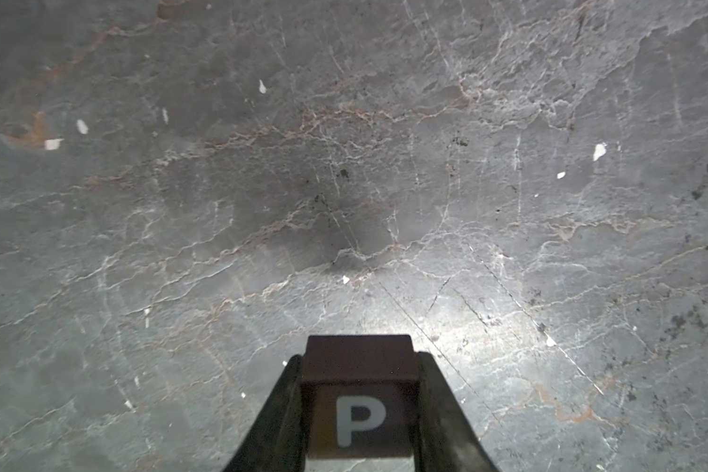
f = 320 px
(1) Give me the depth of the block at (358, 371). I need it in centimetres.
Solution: About 7.9 cm.
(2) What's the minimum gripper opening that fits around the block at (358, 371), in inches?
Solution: About 1.1 in.
